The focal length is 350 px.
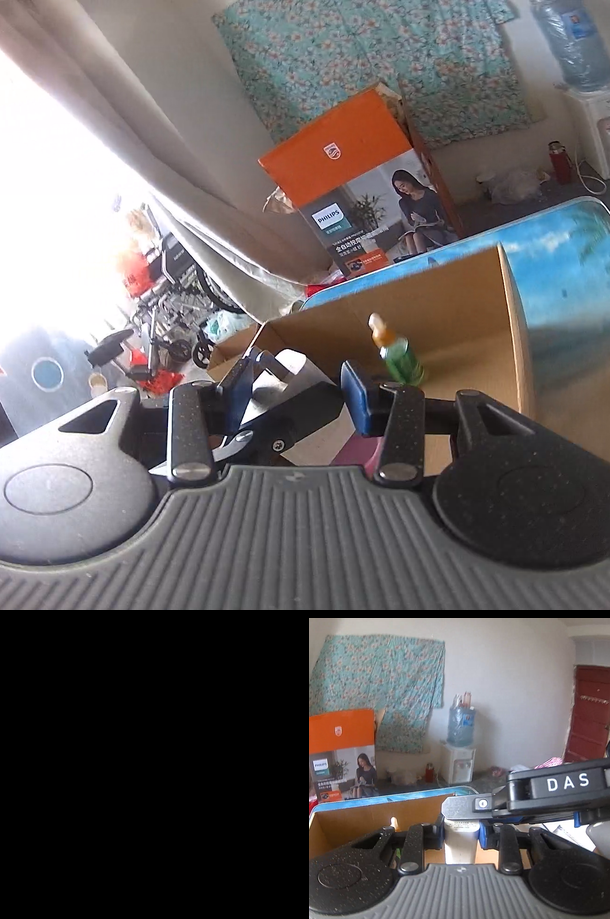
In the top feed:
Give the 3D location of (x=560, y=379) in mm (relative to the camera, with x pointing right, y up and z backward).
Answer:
(240, -74, -260)

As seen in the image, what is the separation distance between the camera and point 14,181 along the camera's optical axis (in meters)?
1.686

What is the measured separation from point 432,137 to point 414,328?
55.18 inches

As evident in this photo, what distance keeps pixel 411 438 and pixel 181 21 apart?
6.907 ft

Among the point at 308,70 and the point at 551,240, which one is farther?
the point at 308,70

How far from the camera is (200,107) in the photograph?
1.371 m

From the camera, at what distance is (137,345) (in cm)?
197.9

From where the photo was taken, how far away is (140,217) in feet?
7.957

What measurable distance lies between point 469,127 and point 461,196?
354mm

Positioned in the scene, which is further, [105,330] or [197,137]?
[105,330]

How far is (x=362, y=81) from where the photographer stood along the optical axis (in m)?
1.379

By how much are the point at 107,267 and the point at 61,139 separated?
38.59 inches

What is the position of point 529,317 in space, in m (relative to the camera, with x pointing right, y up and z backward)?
(0.256, -0.017, -0.341)

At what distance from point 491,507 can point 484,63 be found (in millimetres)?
1668

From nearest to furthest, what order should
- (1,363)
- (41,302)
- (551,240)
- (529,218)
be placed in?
(551,240), (529,218), (1,363), (41,302)

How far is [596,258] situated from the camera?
31.8 cm

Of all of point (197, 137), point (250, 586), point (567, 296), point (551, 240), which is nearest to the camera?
point (250, 586)

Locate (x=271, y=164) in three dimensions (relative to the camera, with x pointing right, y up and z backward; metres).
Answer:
(-0.107, 0.446, -1.050)

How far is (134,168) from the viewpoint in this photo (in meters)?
1.221

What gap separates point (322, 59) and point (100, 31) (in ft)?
3.459

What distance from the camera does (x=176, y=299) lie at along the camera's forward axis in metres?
1.875

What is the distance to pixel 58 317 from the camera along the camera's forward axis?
1.956 meters

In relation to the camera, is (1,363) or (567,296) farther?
(1,363)
